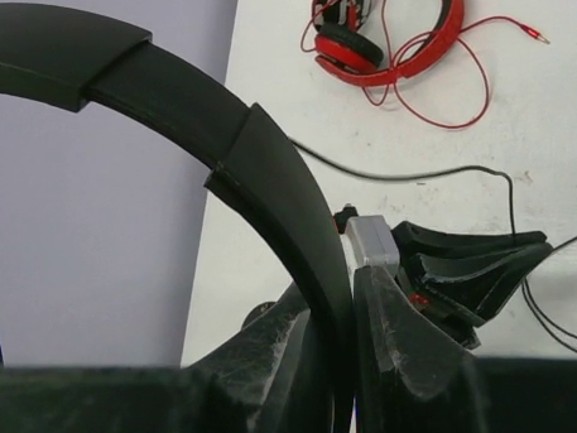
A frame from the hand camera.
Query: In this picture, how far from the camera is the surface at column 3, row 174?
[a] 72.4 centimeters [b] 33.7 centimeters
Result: [a]
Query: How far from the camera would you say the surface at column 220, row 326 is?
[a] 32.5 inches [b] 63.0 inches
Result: [a]
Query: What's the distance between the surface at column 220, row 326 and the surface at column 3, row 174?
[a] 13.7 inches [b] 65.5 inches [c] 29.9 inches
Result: [a]
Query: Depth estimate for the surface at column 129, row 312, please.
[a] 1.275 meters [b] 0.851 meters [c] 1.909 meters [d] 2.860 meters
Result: [b]
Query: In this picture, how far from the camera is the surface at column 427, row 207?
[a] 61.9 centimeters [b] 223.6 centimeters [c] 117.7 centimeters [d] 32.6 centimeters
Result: [a]
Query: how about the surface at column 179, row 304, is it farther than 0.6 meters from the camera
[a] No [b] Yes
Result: [b]
